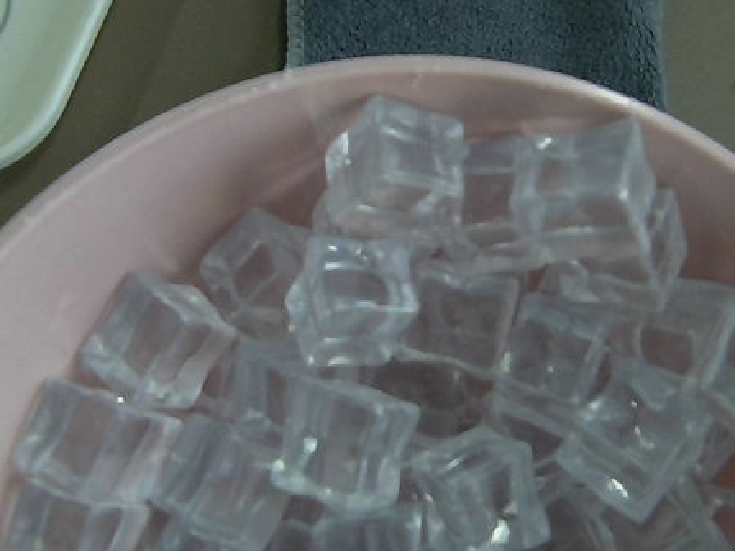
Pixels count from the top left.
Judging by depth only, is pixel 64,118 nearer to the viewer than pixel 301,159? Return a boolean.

false

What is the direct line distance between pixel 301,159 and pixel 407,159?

1 inch

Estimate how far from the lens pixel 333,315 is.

7 inches

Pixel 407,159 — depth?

6 inches

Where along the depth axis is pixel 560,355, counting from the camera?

7 inches

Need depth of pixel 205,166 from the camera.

6 inches

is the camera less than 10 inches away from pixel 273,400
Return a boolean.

true

